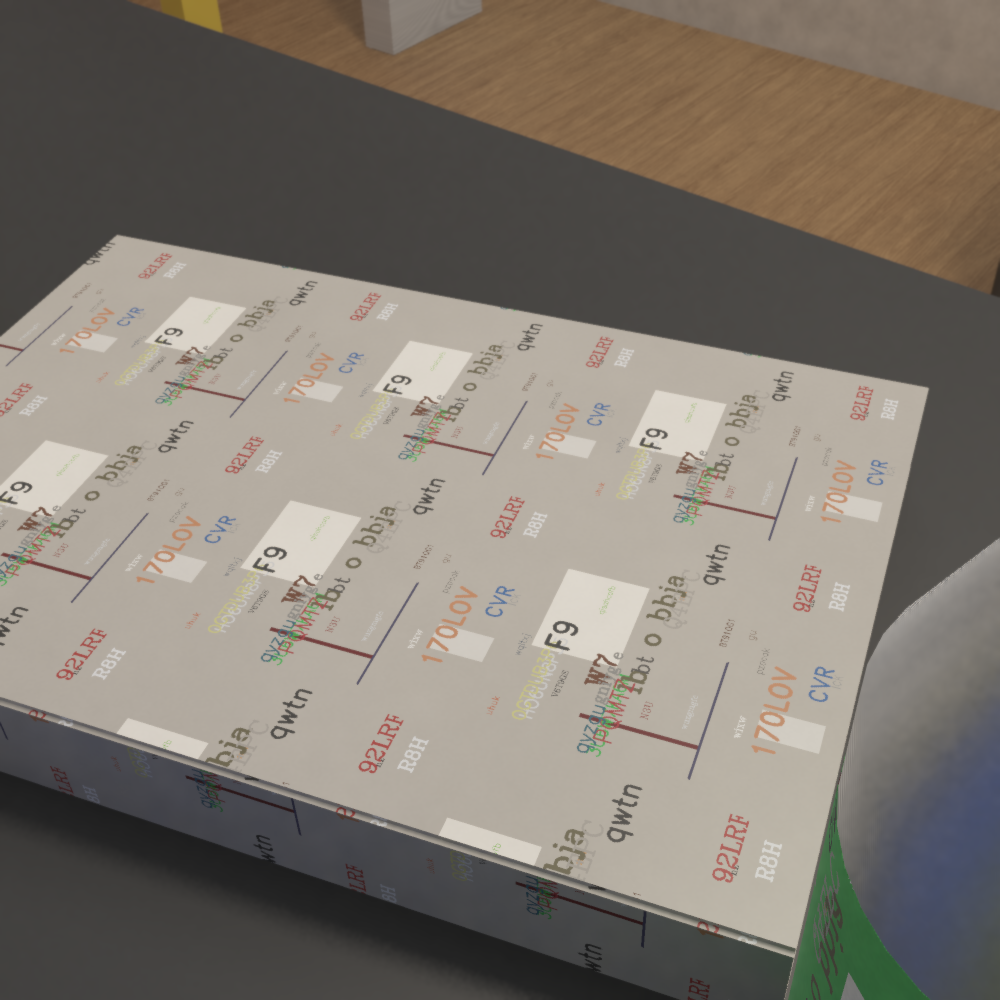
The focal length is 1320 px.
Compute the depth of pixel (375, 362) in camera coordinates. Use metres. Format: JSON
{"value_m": 0.312}
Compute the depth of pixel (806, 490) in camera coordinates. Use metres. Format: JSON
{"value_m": 0.273}
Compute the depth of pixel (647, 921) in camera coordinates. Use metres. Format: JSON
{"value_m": 0.205}
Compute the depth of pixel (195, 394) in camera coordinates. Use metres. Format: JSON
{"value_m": 0.304}
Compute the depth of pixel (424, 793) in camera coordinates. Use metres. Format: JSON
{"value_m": 0.219}
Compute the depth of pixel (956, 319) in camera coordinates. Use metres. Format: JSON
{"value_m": 0.360}
